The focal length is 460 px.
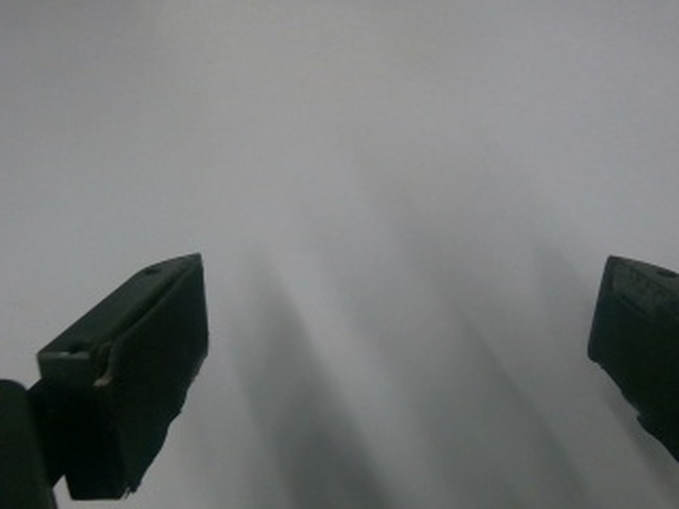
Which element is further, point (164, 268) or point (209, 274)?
point (209, 274)

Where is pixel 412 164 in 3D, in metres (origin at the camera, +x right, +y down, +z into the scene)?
(0.025, -0.031, 0.158)

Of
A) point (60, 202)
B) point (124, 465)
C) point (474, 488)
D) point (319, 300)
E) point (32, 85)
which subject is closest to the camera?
point (124, 465)

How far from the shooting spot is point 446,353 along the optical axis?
0.417 ft

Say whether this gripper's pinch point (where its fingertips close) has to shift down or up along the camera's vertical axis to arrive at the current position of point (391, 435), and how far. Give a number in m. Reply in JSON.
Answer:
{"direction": "down", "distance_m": 0.040}

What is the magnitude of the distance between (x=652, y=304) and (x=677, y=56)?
0.151m

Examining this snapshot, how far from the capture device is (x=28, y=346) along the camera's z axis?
0.458 ft

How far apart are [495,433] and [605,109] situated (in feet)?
0.402

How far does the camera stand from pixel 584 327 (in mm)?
127

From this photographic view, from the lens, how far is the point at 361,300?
13.7 centimetres

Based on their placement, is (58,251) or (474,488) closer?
(474,488)

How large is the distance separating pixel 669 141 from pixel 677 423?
12.2 centimetres

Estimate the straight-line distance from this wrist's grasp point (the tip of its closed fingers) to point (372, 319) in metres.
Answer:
0.025

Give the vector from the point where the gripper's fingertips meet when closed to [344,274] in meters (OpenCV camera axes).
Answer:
(-0.010, 0.000, 0.029)

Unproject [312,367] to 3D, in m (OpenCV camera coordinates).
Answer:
(-0.007, 0.032, 0.129)

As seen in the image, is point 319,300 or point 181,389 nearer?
point 181,389

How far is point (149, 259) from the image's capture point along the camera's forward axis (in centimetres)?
15.0

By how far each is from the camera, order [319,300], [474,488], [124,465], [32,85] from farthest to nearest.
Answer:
[32,85] → [319,300] → [474,488] → [124,465]

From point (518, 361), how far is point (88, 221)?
0.145 metres

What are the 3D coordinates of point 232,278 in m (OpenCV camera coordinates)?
(-0.033, 0.008, 0.144)

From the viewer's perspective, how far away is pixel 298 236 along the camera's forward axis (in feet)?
0.488

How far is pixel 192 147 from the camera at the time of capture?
0.561 feet

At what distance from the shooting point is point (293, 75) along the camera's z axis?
184 mm

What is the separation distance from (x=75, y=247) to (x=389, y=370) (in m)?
0.111

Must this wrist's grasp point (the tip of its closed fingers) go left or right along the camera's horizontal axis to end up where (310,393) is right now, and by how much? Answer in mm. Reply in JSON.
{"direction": "left", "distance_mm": 20}

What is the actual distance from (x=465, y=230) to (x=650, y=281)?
0.071 meters

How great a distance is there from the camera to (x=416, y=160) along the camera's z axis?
159 millimetres
